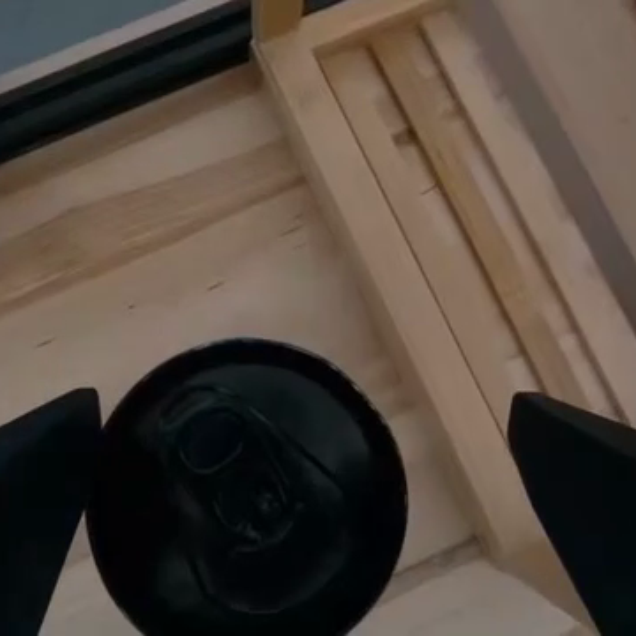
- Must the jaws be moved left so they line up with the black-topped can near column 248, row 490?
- Yes.
